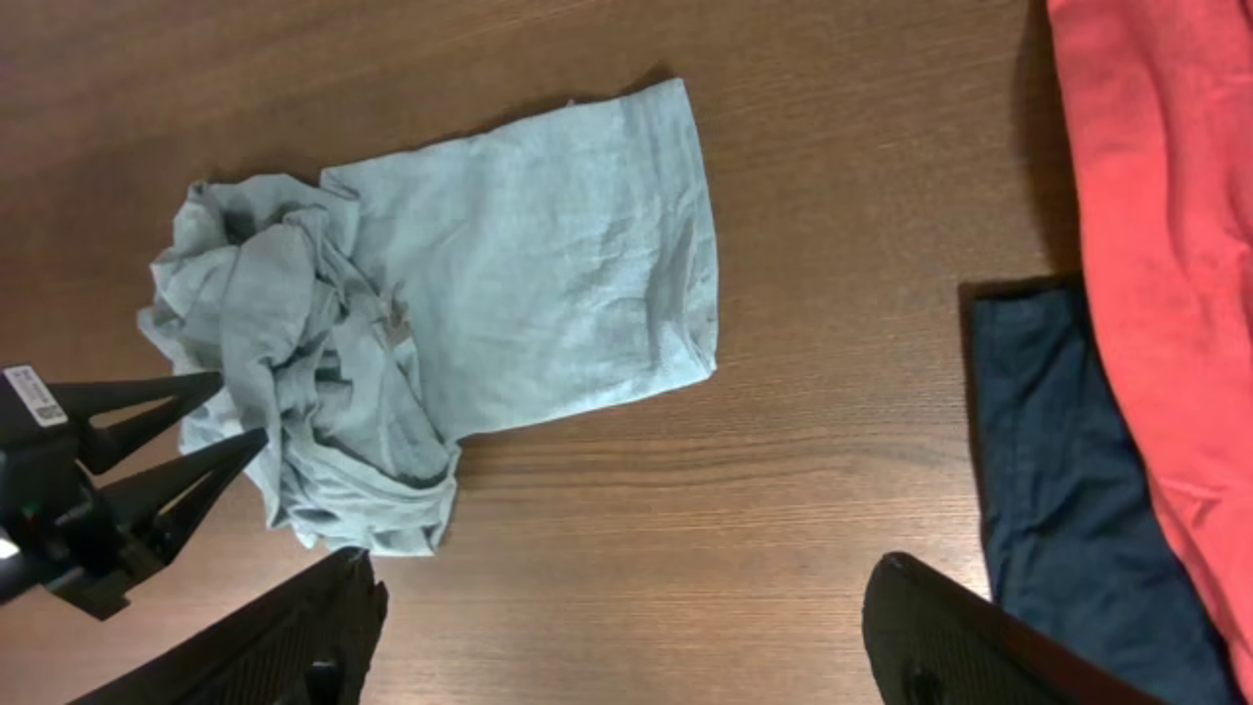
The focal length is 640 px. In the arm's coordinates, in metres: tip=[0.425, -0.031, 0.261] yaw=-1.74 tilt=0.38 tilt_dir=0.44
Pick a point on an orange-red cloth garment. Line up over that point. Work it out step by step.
Orange-red cloth garment: pixel (1156, 55)
Where the gripper would land: (730, 358)
Offset right in the image ≈ 0.172 m
Offset up in the image ≈ 0.137 m
Image right, in the arm's axes = (cos(yaw), sin(yaw)) = (cos(-1.74), sin(-1.74)) = (-0.168, -0.986)
Image up, in the arm's axes = (-sin(yaw), cos(yaw)) = (0.986, -0.168)
Move = offset right × image right + offset up × image up = 0.172 × (-0.168, -0.986) + 0.137 × (0.986, -0.168) = (0.106, -0.193) m
New position = tip + move = (0.425, -0.031) + (0.106, -0.193) = (0.531, -0.224) m
Distance to move = √(0.106² + (-0.193)²) = 0.220 m
Lined up to begin with (within 0.02 m)? 0.220 ≥ 0.02, so no
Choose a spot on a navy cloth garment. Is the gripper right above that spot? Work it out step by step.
Navy cloth garment: pixel (1085, 568)
Where the gripper would land: (730, 358)
Offset right in the image ≈ 0.178 m
Offset up in the image ≈ -0.097 m
Image right, in the arm's axes = (cos(yaw), sin(yaw)) = (cos(-1.74), sin(-1.74)) = (-0.168, -0.986)
Image up, in the arm's axes = (-sin(yaw), cos(yaw)) = (0.986, -0.168)
Move = offset right × image right + offset up × image up = 0.178 × (-0.168, -0.986) + (-0.097) × (0.986, -0.168) = (-0.126, -0.159) m
New position = tip + move = (0.425, -0.031) + (-0.126, -0.159) = (0.299, -0.190) m
Distance to move = √((-0.126)² + (-0.159)²) = 0.203 m
Lined up (within 0.02 m)? 0.203 ≥ 0.02, so no
